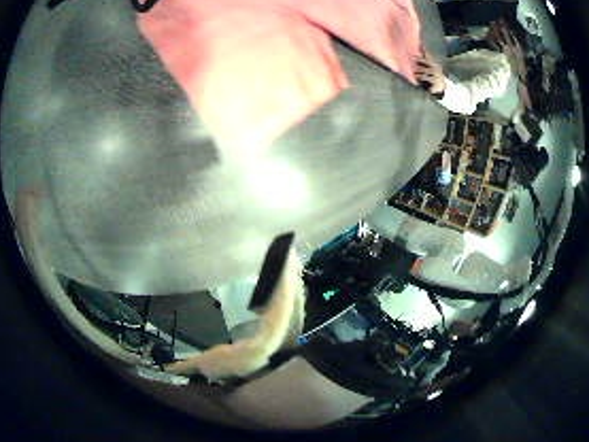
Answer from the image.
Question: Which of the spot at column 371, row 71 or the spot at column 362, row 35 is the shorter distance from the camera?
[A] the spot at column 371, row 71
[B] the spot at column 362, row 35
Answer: [B]

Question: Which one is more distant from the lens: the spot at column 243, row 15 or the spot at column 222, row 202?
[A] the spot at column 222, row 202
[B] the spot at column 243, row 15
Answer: [A]

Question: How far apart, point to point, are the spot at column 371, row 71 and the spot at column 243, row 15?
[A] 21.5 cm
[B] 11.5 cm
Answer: [A]

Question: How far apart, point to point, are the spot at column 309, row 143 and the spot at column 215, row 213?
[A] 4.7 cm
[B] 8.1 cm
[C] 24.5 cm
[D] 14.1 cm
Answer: [D]

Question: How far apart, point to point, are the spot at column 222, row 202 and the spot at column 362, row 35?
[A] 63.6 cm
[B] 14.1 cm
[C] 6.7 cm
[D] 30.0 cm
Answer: [D]

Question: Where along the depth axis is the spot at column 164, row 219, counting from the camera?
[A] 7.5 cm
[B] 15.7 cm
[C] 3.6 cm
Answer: [B]

